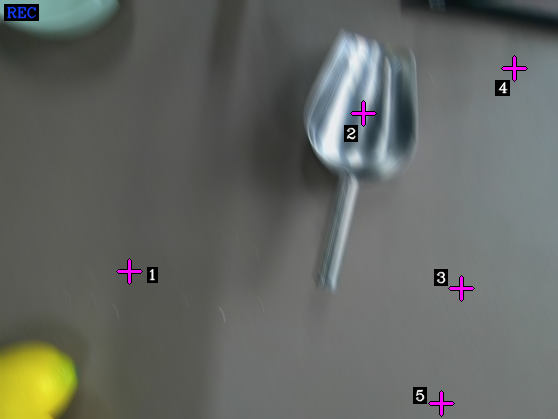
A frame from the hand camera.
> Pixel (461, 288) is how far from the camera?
38.6 centimeters
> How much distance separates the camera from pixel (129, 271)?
37.3 centimeters
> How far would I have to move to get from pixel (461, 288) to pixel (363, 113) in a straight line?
19.2 centimeters
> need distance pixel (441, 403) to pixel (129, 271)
31.7 centimeters
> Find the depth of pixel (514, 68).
40.3 centimeters
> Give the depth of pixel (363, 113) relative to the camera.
37.3 centimeters
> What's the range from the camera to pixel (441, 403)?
37.8 centimeters
